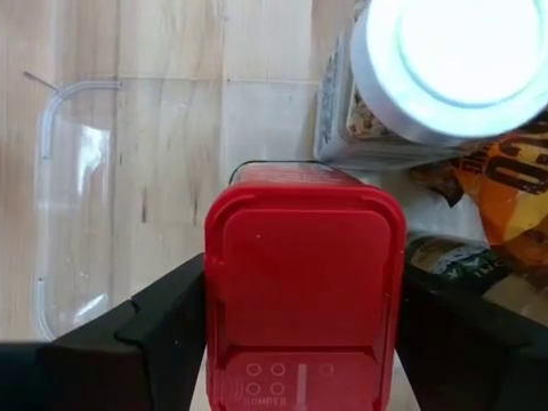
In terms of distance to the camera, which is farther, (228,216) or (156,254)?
(156,254)

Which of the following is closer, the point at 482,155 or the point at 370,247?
the point at 370,247

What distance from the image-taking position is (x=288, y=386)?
0.09 m

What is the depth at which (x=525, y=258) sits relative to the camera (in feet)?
0.33

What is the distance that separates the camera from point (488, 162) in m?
0.12

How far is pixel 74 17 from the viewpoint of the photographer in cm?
19.1

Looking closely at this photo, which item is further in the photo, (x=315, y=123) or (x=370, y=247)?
(x=315, y=123)

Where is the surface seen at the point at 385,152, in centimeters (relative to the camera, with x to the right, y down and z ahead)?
(3.6, -1.7, 12.1)

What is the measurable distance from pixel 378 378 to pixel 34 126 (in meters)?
0.20

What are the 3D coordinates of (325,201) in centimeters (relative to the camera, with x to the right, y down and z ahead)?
(1.1, -0.1, 8.2)

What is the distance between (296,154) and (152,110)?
7.8 centimetres

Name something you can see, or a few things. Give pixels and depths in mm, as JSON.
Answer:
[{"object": "white-capped seasoning jar", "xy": [465, 69], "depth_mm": 80}, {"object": "red-lidded spice container", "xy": [305, 284], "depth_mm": 84}]

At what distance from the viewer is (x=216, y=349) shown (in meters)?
0.09

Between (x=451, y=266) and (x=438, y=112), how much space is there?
0.207ft

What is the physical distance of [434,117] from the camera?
0.08 m

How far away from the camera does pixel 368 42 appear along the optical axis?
8.1cm

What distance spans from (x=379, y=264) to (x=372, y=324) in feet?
0.05

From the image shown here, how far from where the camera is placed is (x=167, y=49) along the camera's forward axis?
191 millimetres
